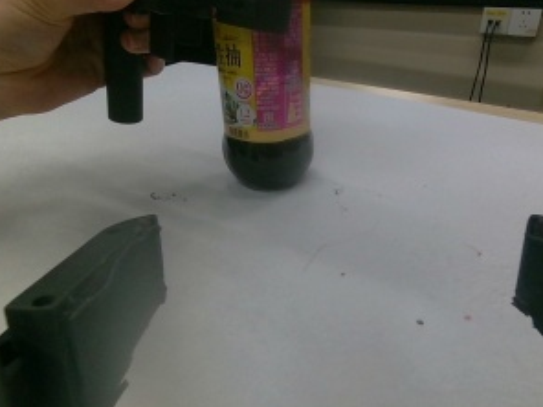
Give me the range from the camera to the bottle at (x=263, y=87).
A. 10 in
B. 5 in
C. 2 in
Answer: A. 10 in
Estimate, in the real 3D scene, the distance from the spot at pixel (x=332, y=118) to the bottle at (x=263, y=87).
A. 10 in
B. 7 in
Answer: B. 7 in
I'd like the distance from the camera to the spot at pixel (x=52, y=246).
A. 10 in
B. 21 in
Answer: A. 10 in
Would the spot at pixel (x=358, y=88) be more than 46 in from the camera in this shot?
A. No
B. Yes
Answer: A. No
Compared with the spot at pixel (x=406, y=175), is the spot at pixel (x=332, y=118) closer to the camera?
A. Yes
B. No
Answer: B. No
Is the spot at pixel (x=488, y=121) set back farther from the camera than the spot at pixel (x=90, y=19)?
A. No
B. Yes
Answer: B. Yes
How far back from the lens is the spot at pixel (x=138, y=129)?
A. 4 in
B. 34 in
C. 8 in
D. 17 in
Answer: D. 17 in
